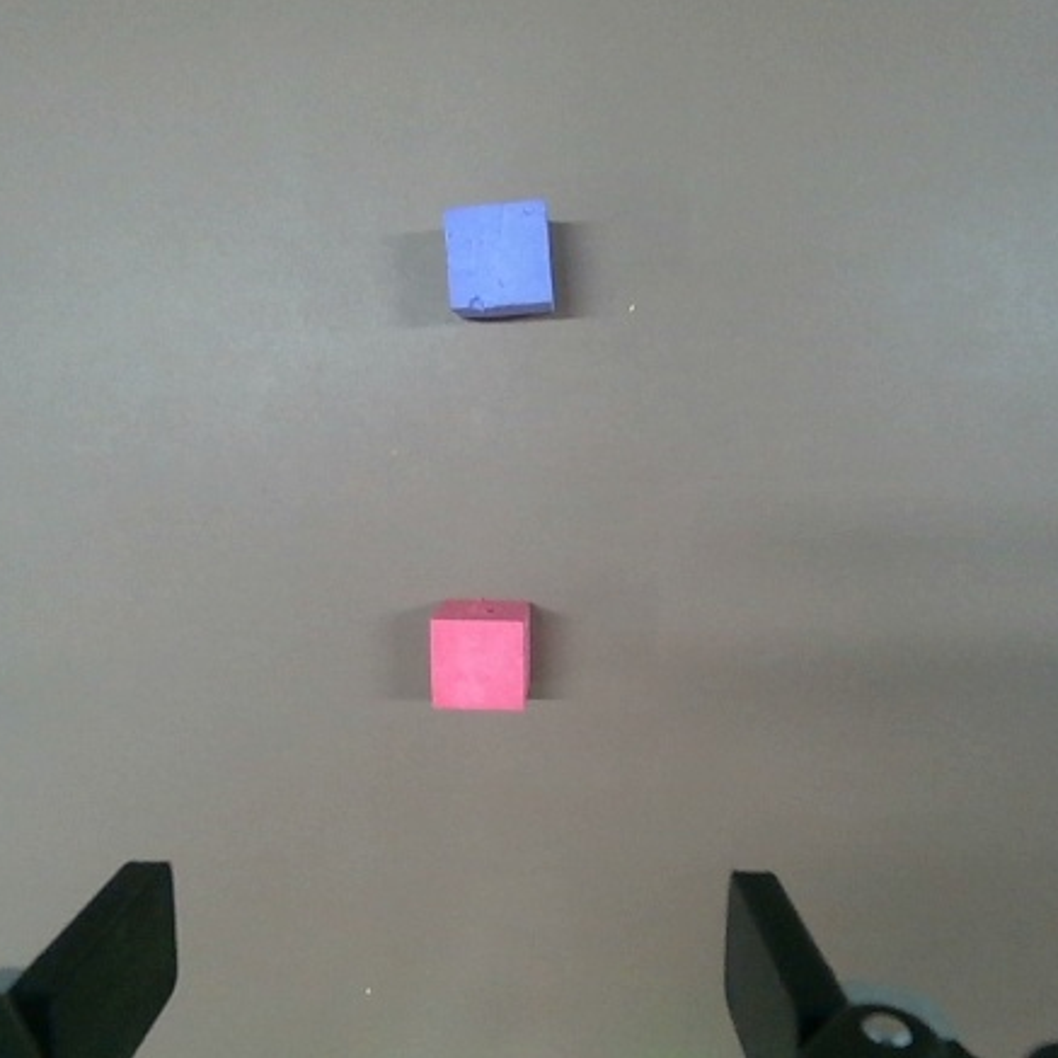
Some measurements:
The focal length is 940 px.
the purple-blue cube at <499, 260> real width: 6.3 cm
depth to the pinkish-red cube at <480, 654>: 59.6 cm
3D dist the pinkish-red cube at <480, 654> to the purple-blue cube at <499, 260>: 24.0 cm
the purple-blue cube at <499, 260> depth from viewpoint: 55.0 cm
